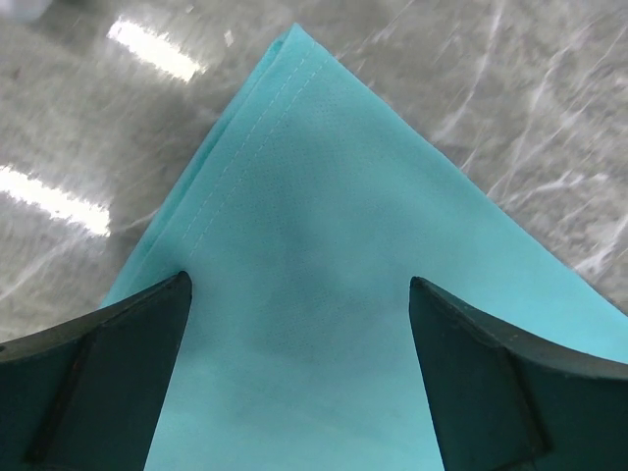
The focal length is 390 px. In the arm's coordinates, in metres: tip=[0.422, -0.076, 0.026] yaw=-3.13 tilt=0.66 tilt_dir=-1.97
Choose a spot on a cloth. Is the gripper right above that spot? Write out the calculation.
Cloth: at (301, 220)
Going straight down, the gripper lands at: (290, 272)
Offset right in the picture ~ 0.004 m
Offset up in the picture ~ 0.022 m
Picture right, in the arm's axes = (cos(yaw), sin(yaw)) = (cos(-3.13), sin(-3.13)) = (-1.000, -0.012)
Picture up, in the arm's axes = (-sin(yaw), cos(yaw)) = (0.012, -1.000)
Move = offset right * picture right + offset up * picture up = 0.004 * (-1.000, -0.012) + 0.022 * (0.012, -1.000) = (-0.004, -0.022) m
New position = tip + move = (0.422, -0.076) + (-0.004, -0.022) = (0.418, -0.098) m
Length of the move = sqrt((-0.004)**2 + (-0.022)**2) = 0.022 m
Lined up (within 0.02 m)? 0.022 >= 0.02, so no
